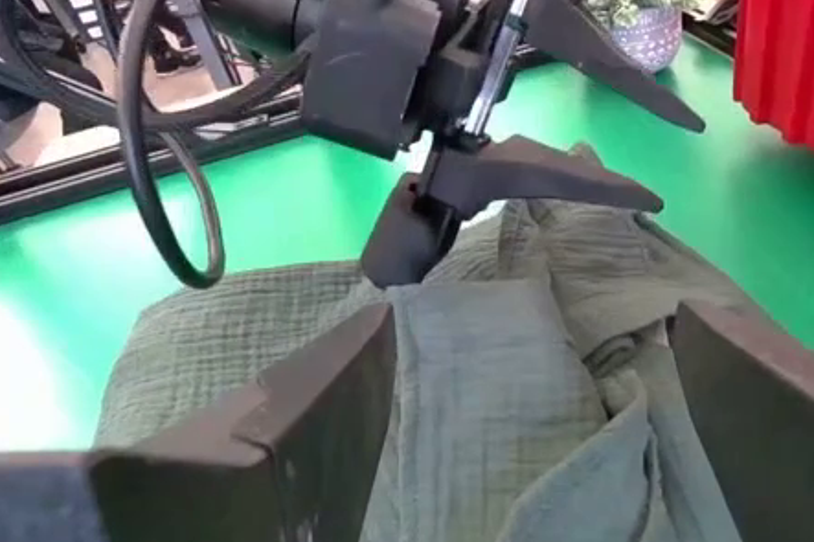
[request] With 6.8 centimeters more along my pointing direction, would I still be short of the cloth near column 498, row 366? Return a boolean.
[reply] true
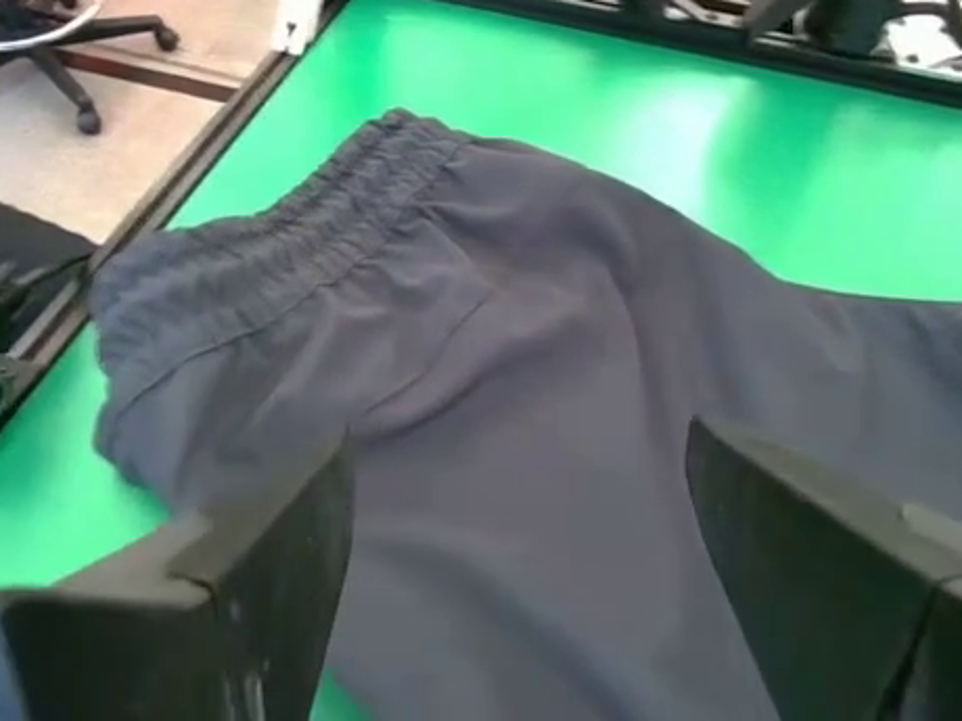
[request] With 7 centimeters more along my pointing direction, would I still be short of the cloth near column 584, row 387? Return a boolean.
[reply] true
